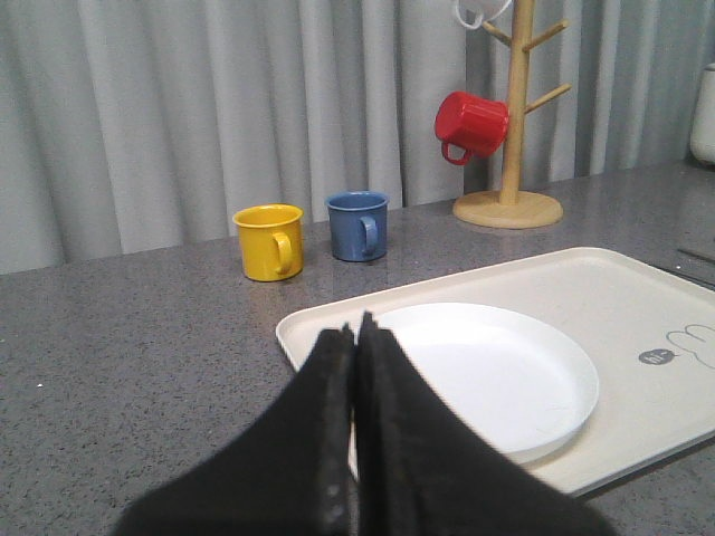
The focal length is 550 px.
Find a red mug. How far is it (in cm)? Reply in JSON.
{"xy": [473, 123], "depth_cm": 69.0}
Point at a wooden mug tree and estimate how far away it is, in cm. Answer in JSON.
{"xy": [507, 209], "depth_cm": 77.3}
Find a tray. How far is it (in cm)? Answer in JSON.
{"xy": [641, 321], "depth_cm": 48.4}
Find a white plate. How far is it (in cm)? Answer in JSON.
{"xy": [515, 379], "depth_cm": 40.6}
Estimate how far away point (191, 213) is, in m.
0.745
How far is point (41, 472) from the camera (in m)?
0.345
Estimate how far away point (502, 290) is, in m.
0.554
